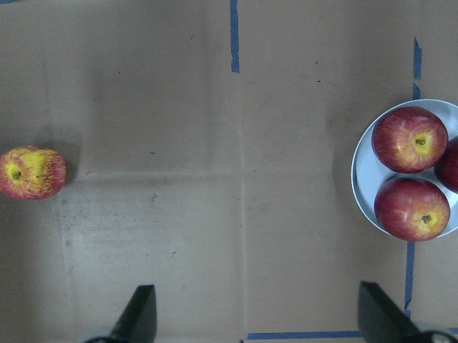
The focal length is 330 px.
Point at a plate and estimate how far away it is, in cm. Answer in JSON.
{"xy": [369, 174], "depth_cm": 43.8}
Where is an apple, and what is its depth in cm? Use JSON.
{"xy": [32, 171], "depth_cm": 38.8}
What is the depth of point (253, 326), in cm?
47.5
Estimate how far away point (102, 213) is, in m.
0.457
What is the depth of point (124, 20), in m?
0.424
